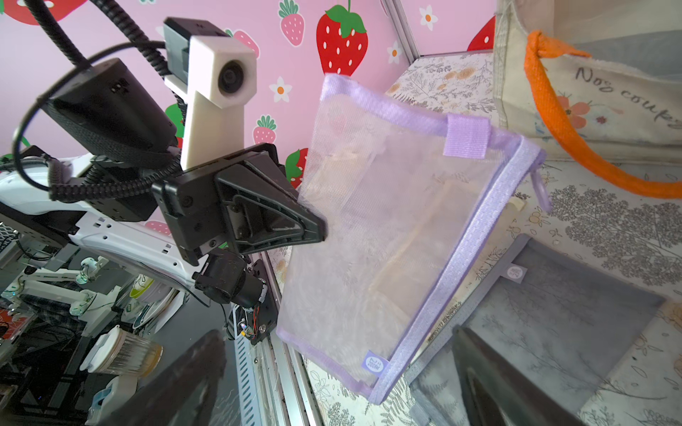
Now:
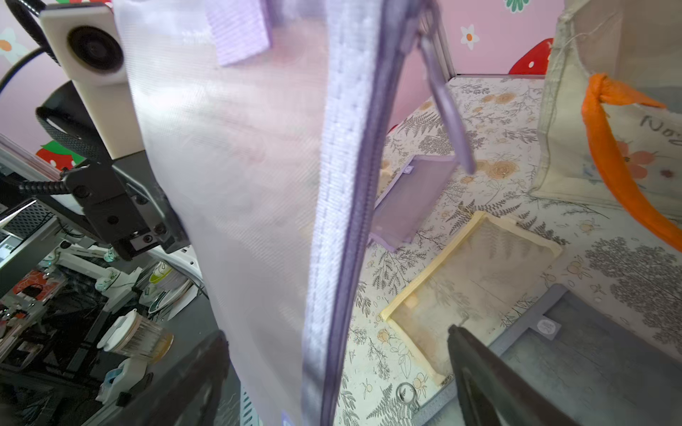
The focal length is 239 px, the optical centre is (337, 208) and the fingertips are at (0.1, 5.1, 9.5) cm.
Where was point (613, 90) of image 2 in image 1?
[547, 45]
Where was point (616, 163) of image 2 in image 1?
[557, 113]
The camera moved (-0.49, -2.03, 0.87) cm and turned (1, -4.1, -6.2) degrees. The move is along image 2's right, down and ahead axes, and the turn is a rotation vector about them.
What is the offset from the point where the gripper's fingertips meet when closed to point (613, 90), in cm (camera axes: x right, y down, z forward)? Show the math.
Same point in image 1: (547, 45)
Lens distortion: small, but non-square pixels can throw off triangulation
Depth ~ 17.1 cm
Right of the camera ~ 19.9 cm
Down from the camera ~ -7.9 cm
Offset = (right, down, depth) - fingertips = (19.9, -7.9, 17.1) - (0.1, 5.1, 9.5) = (19.8, -13.0, 7.6) cm
If I closed now, would that point be between the fingertips? no
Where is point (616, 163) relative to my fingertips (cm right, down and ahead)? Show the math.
Same point in image 1: (557, 113)
Lens distortion: small, but non-square pixels can throw off triangulation
Depth ~ 19.6 cm
Right of the camera ~ 23.0 cm
Down from the camera ~ -3.5 cm
Offset = (right, down, depth) - fingertips = (23.0, -3.5, 19.6) - (0.1, 5.1, 9.5) = (22.9, -8.6, 10.1) cm
If I closed now, would that point be between the fingertips? no
